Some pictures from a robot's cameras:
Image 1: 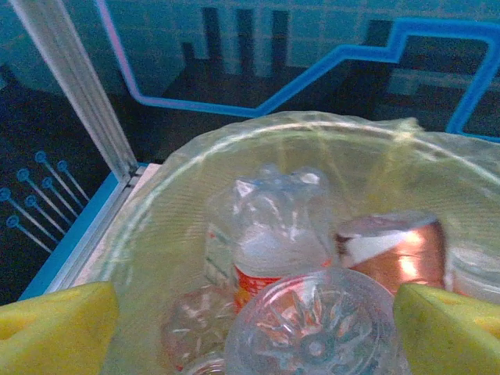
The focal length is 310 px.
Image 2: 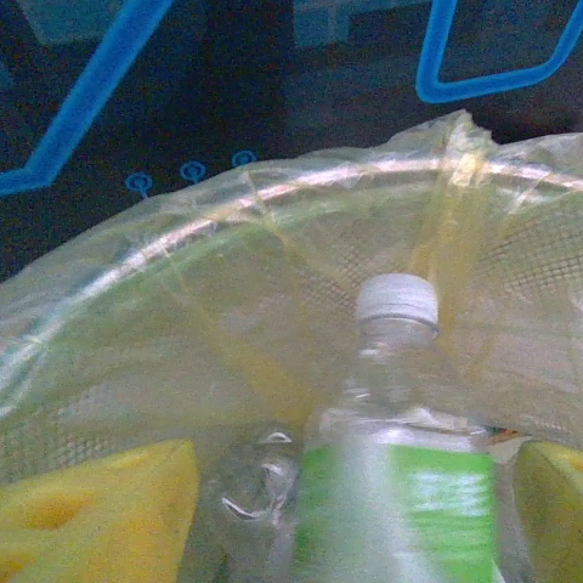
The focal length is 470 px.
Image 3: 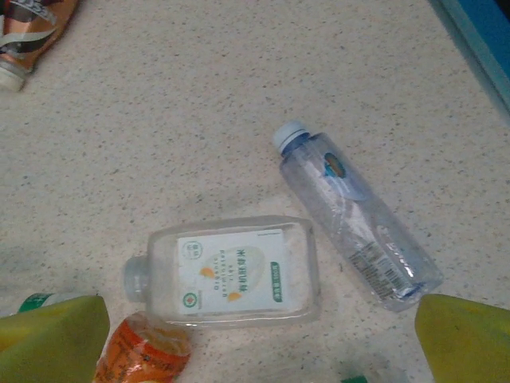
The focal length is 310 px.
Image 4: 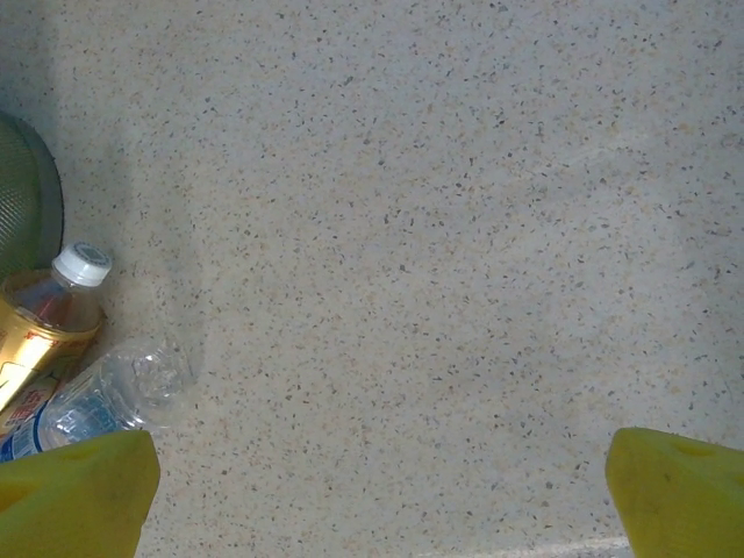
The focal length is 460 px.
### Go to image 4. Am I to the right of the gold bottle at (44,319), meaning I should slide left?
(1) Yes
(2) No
1

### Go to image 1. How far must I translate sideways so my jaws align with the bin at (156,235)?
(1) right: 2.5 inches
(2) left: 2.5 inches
2

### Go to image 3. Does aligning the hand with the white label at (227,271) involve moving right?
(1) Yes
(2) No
2

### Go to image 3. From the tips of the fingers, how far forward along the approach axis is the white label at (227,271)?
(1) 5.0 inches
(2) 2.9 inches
1

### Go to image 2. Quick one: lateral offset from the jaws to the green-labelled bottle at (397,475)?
right: 0.4 inches

